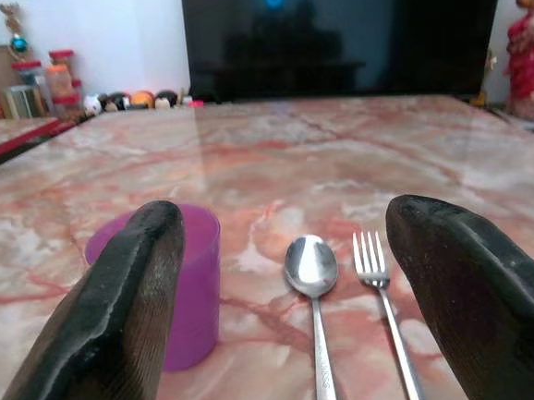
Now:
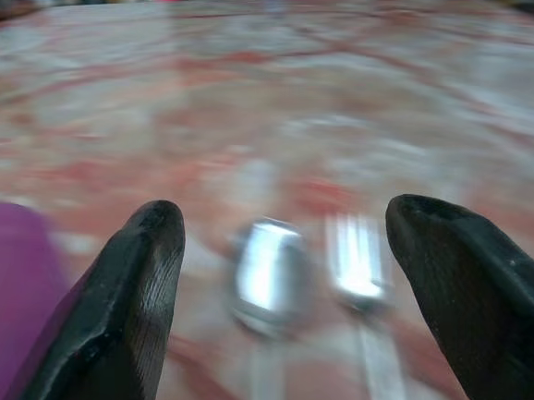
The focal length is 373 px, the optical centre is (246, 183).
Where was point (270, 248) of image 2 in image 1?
[312, 247]
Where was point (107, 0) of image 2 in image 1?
[148, 106]
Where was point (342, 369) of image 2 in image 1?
[363, 313]
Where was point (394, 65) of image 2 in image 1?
[387, 147]
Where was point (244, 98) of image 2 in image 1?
[276, 171]
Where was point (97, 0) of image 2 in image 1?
[139, 106]
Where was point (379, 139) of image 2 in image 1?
[378, 194]
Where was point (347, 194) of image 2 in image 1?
[359, 226]
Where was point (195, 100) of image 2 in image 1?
[240, 173]
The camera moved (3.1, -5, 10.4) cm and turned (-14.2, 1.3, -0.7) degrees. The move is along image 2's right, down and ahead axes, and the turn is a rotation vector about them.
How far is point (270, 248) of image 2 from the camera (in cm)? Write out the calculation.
In image 1: (312, 247)
Lens distortion: small
Corrected for the turn = (312, 247) rotated by (14.2, -1.3, 0.7) degrees = (302, 155)
Shift in y = 155 - 248 = -93 px
Pixels from centre = 155 - 183 = -28 px
Depth = (focal length · move down - pixels from centre · move ahead) / shift = (373 · (-5) - (-28) · 10.4) / (-93) = (-1865 - (-291.2)) / (-93) = -1573.8 / (-93) = 16.9 cm
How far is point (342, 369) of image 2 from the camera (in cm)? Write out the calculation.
In image 1: (363, 313)
Lens distortion: small
Corrected for the turn = (363, 313) rotated by (14.2, -1.3, 0.7) degrees = (347, 216)
Shift in y = 216 - 369 = -153 px
Pixels from centre = 216 - 183 = 33 px
Depth = (focal length · move down - pixels from centre · move ahead) / shift = (373 · (-5) - 33 · 10.4) / (-153) = (-1865 - 343.2) / (-153) = -2208.2 / (-153) = 14.4 cm
